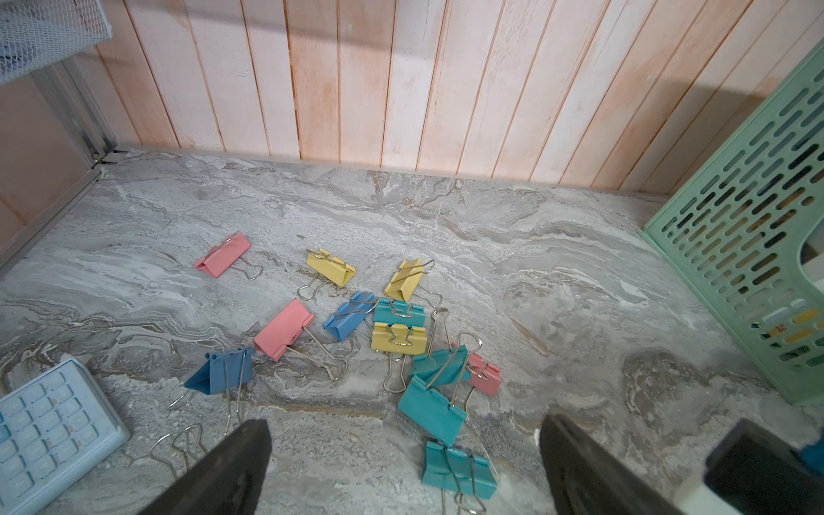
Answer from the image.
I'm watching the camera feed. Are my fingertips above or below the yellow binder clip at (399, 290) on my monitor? Below.
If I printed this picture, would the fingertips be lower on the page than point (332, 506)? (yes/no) No.
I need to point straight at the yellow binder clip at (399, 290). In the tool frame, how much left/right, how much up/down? 0.2 inches to the left and 2.9 inches down.
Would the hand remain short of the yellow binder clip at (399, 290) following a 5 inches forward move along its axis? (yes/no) Yes.
